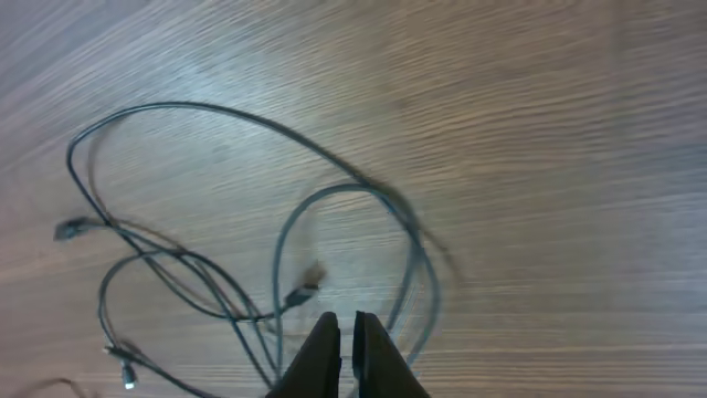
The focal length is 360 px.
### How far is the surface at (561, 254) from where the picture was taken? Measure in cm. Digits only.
19.8

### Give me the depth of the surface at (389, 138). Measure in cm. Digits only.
20.1

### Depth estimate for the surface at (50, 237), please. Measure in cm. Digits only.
33.3

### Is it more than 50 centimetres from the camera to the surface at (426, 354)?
No

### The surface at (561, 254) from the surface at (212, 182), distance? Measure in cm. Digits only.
22.4

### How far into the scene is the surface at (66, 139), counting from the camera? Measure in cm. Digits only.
27.7

